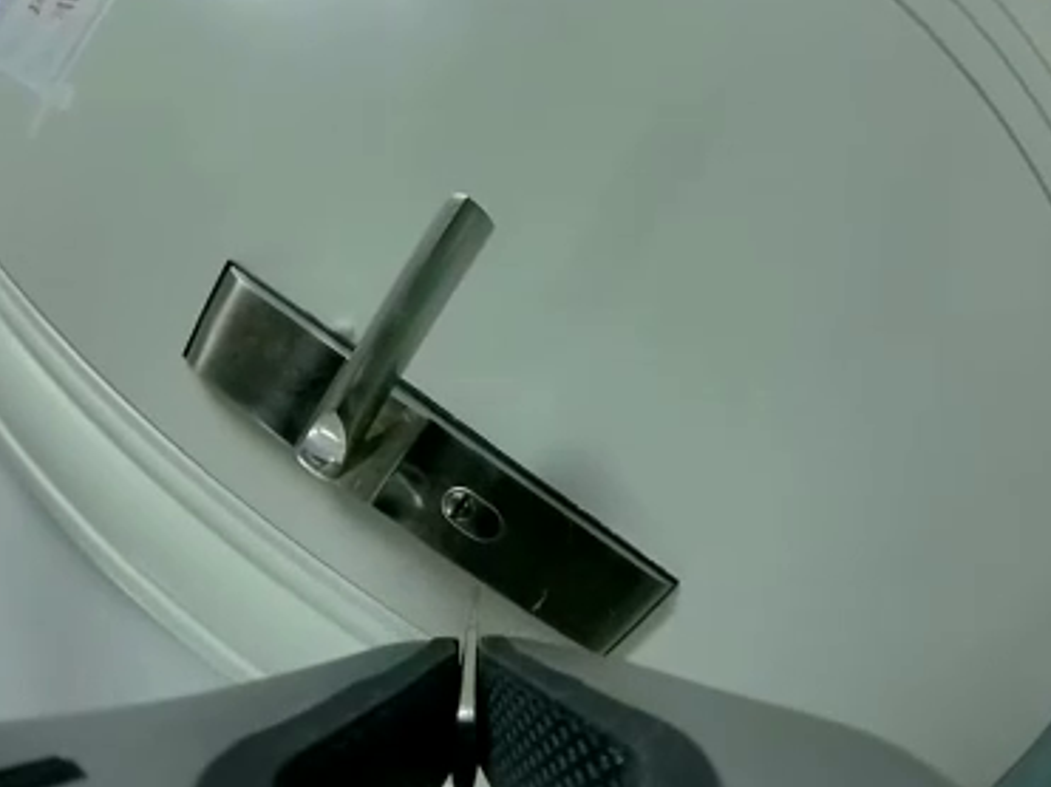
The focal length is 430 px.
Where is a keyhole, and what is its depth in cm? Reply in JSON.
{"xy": [471, 516], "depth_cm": 23.5}
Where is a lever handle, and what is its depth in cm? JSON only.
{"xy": [412, 338], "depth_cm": 16.9}
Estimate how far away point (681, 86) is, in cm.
18.4
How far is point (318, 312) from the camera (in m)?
0.23
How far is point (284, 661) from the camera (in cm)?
25.9
